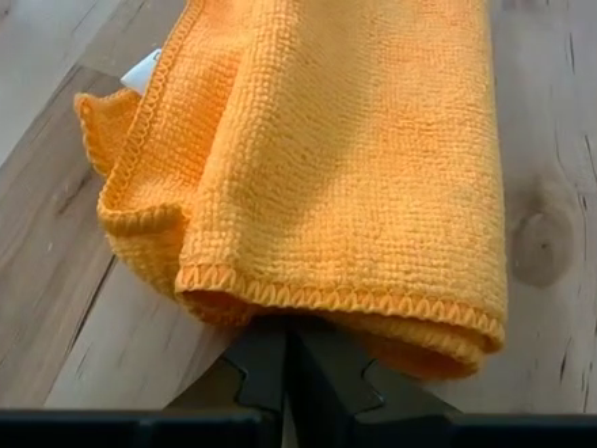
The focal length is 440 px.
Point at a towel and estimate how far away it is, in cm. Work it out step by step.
Location: (297, 156)
Endpoints: (103, 189), (501, 189)
Apparent size = 501 - 103 = 398 px
Physical size ≈ 8.9 cm
Distance from the camera = focal length · physical size / apparent size = 440 · 8.9 / 398 = 9.8 cm
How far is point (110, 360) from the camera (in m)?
0.11
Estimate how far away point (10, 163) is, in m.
0.13
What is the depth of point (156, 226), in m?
0.09
